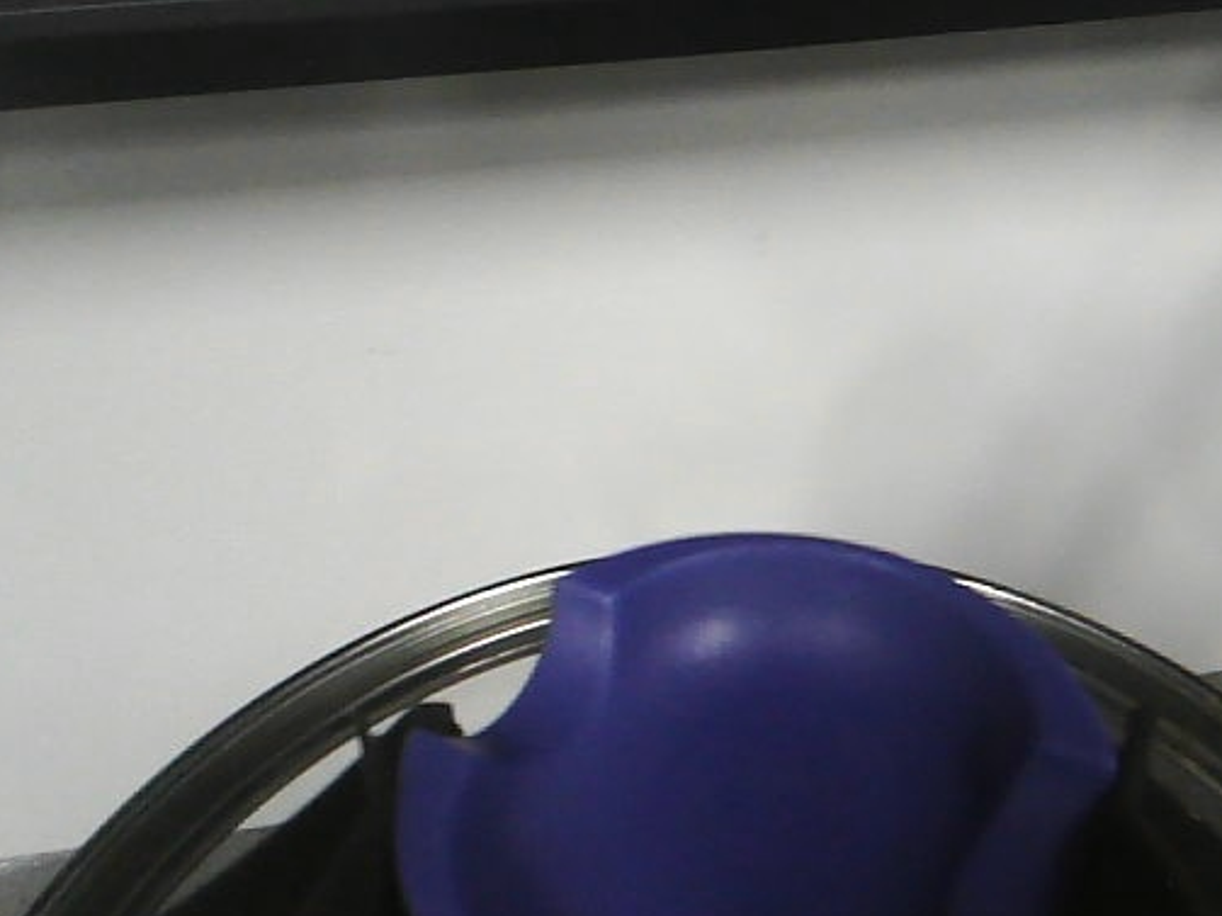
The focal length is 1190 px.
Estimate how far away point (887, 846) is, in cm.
10.5
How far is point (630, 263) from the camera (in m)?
0.39
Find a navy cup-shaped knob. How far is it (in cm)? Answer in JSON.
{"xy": [778, 800], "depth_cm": 10.8}
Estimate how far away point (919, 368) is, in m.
0.43
